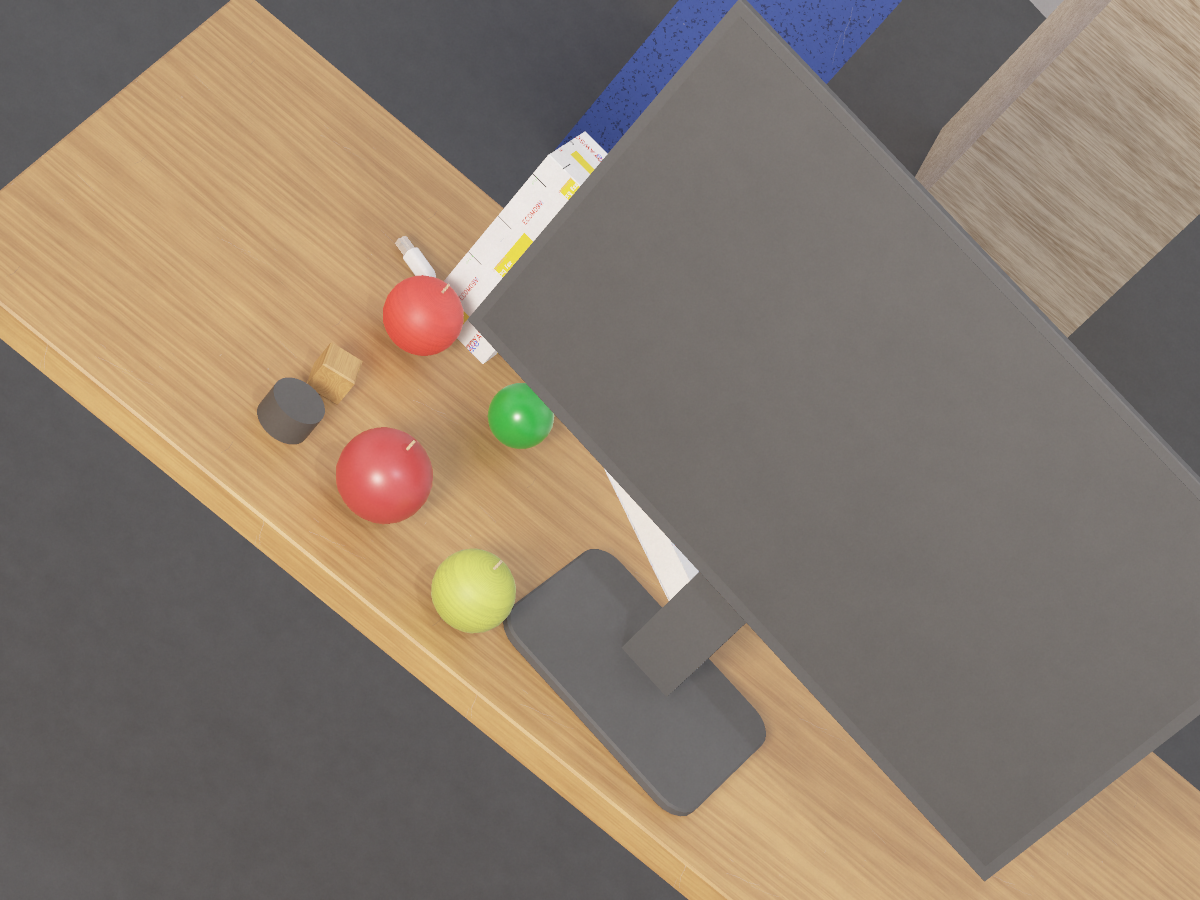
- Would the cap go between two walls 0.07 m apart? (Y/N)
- Y
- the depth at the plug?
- Somewhere near 2.36 m.
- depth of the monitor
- 2.03 m, roughly.
